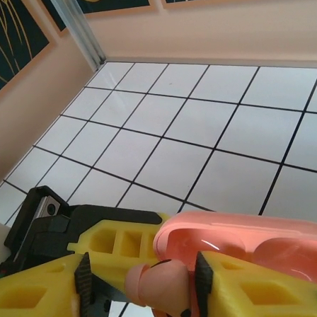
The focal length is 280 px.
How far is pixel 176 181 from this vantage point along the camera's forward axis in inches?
16.91

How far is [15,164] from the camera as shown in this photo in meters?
0.607

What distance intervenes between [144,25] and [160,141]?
12.26 inches

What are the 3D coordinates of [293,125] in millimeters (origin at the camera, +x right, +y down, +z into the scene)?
(197, -48, 423)

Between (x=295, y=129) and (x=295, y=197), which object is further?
(x=295, y=129)

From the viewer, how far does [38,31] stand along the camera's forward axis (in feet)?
2.162

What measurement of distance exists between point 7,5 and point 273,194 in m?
0.650

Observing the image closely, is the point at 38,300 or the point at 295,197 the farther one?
the point at 295,197

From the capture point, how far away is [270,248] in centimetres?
8.8

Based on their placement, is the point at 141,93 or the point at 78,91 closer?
the point at 141,93

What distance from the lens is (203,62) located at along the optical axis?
0.597 metres

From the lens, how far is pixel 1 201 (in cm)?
54.2

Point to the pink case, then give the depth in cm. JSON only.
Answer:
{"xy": [258, 250], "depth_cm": 8.8}

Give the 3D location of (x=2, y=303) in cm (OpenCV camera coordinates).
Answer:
(-3.8, 3.6, 6.5)

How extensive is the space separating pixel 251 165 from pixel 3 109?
55.4cm

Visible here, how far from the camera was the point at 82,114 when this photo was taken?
63.4 cm

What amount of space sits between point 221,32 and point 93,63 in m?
0.393

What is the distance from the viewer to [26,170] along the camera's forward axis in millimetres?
576
